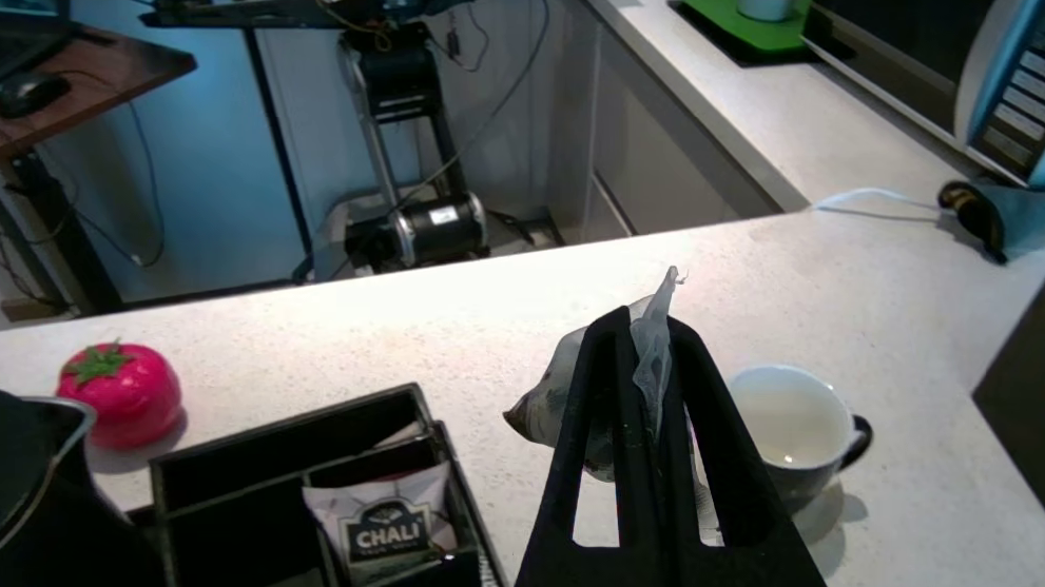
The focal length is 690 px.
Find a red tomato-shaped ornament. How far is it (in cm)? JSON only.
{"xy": [119, 391], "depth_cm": 47.6}
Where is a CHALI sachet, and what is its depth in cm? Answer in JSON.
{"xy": [381, 525], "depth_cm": 40.0}
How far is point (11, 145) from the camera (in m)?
0.91
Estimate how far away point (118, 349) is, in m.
0.49
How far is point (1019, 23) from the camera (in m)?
0.70
